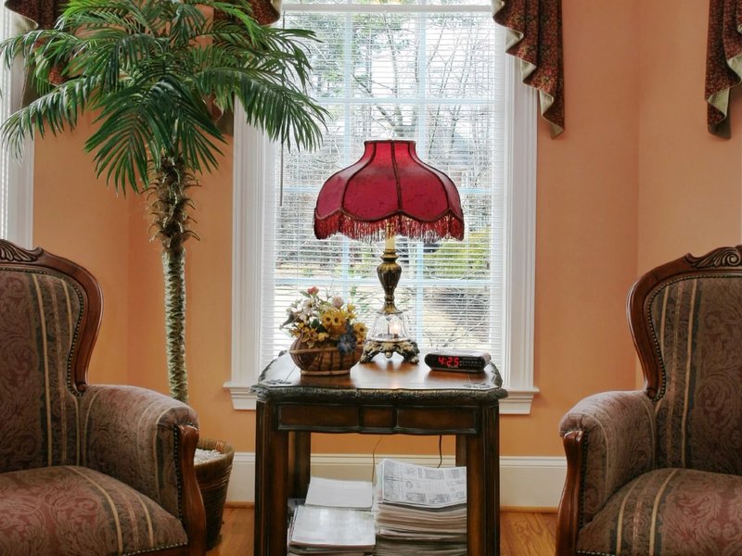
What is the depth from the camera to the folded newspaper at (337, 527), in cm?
234.2
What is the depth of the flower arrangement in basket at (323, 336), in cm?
222.5
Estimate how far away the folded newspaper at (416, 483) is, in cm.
251.2
